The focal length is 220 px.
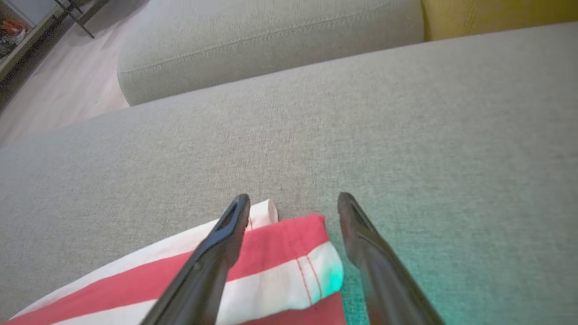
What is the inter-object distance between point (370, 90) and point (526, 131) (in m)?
0.108

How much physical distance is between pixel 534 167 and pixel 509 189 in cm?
2.2

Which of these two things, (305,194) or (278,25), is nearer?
(305,194)

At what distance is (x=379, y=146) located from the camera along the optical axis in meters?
0.164

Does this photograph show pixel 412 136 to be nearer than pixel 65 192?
Yes

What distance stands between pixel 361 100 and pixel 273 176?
97 millimetres

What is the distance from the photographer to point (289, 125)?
0.196 m

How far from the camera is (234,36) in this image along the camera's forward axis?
369mm

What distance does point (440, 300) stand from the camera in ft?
0.360

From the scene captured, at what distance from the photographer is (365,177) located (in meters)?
0.155

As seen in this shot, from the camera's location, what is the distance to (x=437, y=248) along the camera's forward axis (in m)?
0.124

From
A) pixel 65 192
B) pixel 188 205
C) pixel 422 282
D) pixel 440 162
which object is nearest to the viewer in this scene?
pixel 422 282

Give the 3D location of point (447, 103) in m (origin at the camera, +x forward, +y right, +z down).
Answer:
(0.166, 0.118, -0.043)

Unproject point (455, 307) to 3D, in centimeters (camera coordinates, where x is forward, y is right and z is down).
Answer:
(10.7, 8.2, 7.2)

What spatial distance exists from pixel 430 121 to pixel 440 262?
0.319 feet

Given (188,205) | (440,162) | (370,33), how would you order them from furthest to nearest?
(370,33), (188,205), (440,162)

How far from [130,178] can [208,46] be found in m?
0.264

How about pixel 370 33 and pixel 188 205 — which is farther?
pixel 370 33

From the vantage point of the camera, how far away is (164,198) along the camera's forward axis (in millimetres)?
192

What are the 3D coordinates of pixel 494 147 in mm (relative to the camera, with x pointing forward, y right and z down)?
(142, 133, -9)

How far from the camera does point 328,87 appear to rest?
0.674ft

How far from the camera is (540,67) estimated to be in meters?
0.158

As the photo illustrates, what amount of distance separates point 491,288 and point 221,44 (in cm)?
43.2
